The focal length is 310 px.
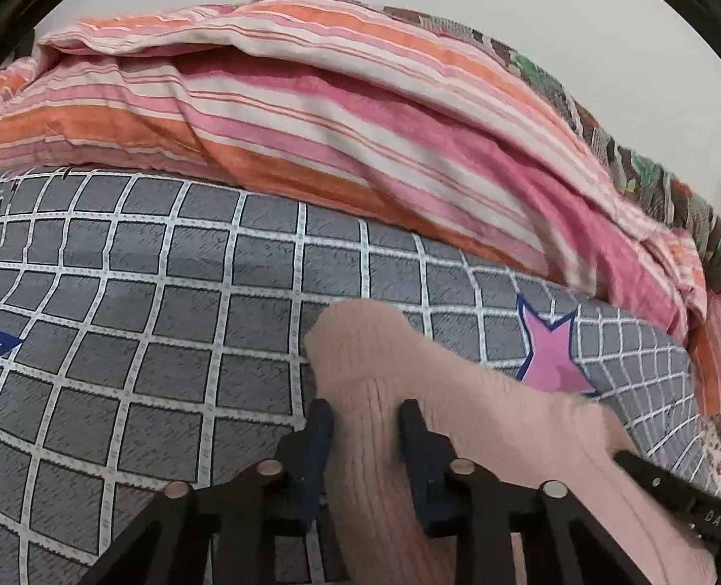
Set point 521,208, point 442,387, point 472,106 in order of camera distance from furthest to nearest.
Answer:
point 521,208 → point 472,106 → point 442,387

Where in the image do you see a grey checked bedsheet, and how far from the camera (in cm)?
(141, 332), 13.8 cm

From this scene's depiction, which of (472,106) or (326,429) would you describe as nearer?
(326,429)

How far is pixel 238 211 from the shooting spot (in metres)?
0.188

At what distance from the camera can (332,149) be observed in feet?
0.684

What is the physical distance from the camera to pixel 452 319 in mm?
204

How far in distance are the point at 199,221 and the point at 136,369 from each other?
0.098 m

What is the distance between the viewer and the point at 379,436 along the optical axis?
9.9 cm

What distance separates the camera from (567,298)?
25.2 cm

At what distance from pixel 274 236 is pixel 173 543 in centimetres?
17.2

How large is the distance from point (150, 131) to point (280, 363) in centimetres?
21.0

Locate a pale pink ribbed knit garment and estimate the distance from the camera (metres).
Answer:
(496, 432), 0.115 metres

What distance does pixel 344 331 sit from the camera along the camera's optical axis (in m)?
0.139

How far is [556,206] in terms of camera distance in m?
0.237

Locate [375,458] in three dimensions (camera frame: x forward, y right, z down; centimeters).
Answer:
(9.3, 0.5, 5.5)

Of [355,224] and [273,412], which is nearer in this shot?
[273,412]

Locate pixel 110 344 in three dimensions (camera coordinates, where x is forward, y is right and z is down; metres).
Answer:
(0.124, -0.132, 0.023)

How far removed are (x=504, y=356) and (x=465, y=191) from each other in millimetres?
131

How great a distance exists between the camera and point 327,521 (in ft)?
0.325
